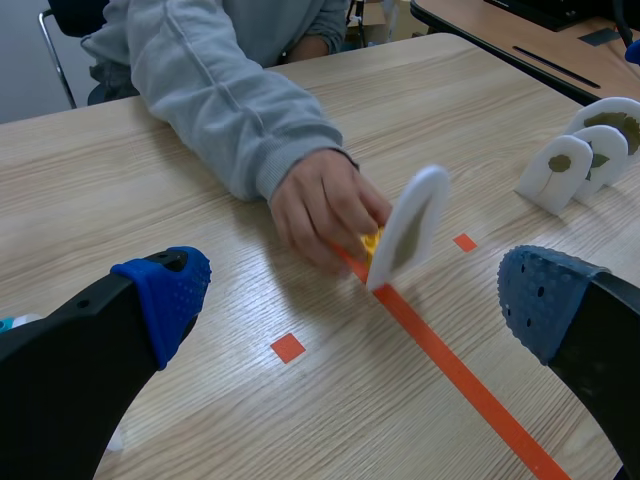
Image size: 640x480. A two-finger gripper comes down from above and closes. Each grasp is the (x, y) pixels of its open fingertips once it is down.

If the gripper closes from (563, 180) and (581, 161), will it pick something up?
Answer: Yes

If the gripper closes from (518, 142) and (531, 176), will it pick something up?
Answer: No

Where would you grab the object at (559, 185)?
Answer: [[531, 146], [595, 184]]

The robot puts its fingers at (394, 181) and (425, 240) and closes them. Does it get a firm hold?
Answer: Yes

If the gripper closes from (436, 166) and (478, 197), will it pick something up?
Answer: No

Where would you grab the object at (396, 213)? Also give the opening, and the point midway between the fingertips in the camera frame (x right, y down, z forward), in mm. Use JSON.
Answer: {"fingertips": [[379, 223], [457, 189]], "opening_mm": 79, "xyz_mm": [70, -31, 283]}

